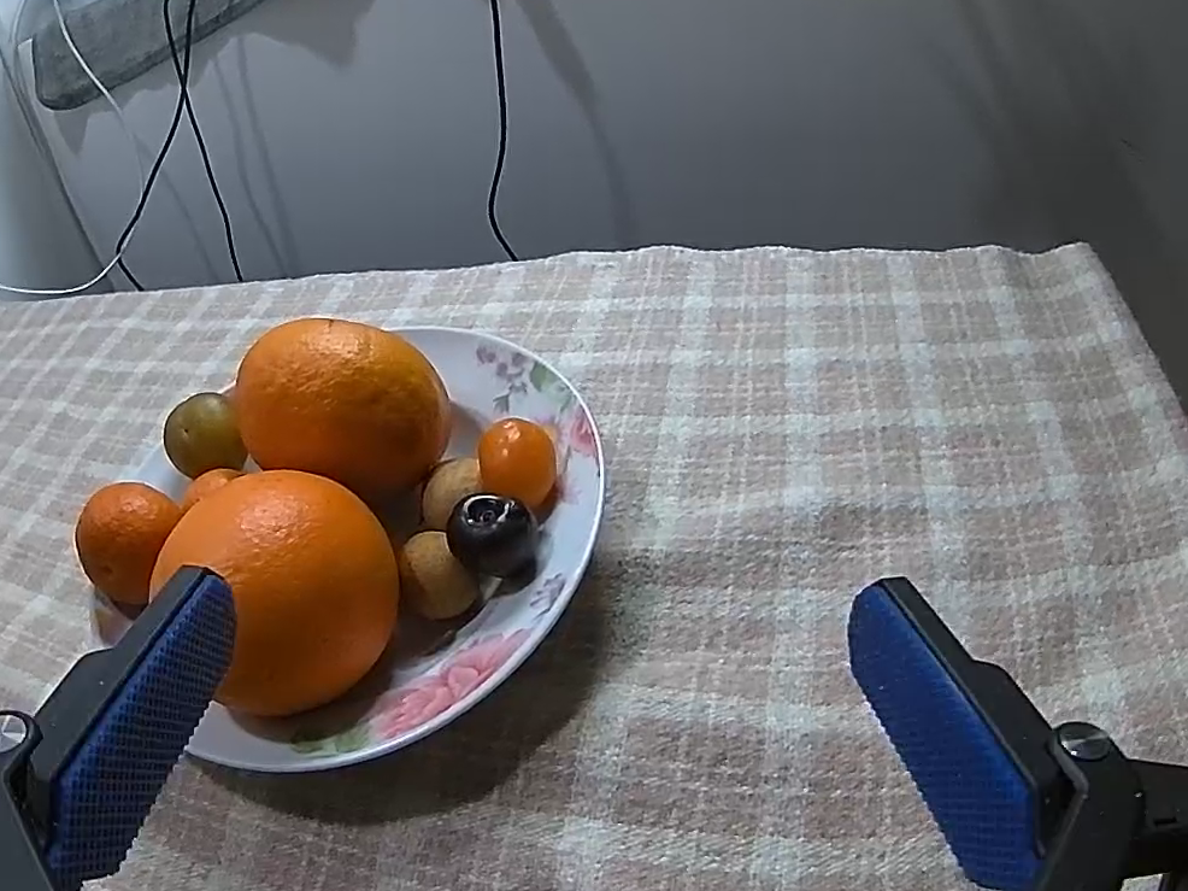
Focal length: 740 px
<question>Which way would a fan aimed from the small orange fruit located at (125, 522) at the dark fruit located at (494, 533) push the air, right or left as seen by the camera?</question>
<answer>Right</answer>
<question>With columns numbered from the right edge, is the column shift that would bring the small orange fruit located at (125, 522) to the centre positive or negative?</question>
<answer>Negative</answer>
